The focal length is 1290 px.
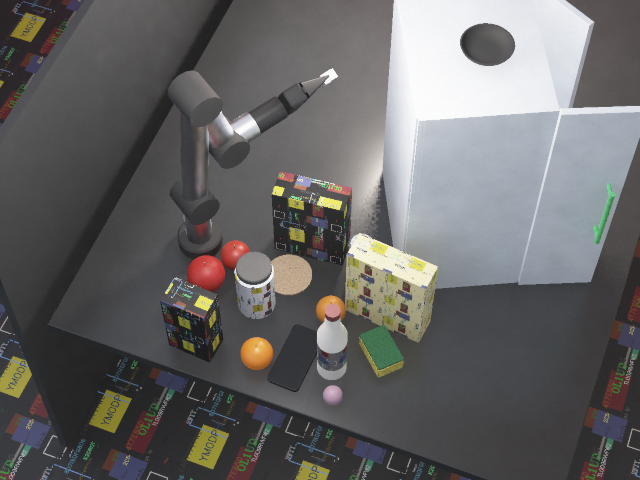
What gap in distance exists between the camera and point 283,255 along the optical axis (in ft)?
9.128

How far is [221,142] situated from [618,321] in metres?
1.420

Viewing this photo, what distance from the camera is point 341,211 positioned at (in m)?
2.602

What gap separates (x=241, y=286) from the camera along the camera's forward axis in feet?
8.535

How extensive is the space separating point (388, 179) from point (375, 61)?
0.418m

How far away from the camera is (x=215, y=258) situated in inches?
106.74

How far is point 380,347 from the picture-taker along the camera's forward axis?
2622 mm

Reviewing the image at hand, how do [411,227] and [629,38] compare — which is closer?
[411,227]

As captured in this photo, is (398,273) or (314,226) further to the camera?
(314,226)

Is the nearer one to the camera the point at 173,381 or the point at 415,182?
the point at 415,182

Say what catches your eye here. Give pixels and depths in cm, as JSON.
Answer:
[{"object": "box", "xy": [389, 287], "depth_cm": 255.0}, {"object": "ball", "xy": [332, 395], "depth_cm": 256.3}]

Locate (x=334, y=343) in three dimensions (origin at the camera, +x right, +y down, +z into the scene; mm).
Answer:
(28, 200, 2502)

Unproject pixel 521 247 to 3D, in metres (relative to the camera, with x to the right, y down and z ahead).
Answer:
(0.410, 0.015, 2.633)

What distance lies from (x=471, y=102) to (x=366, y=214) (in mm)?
623

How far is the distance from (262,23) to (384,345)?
95.0 cm

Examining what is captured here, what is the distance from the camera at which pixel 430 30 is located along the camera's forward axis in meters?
2.366

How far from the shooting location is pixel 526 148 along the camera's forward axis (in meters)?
2.348

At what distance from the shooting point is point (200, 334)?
2.555 meters
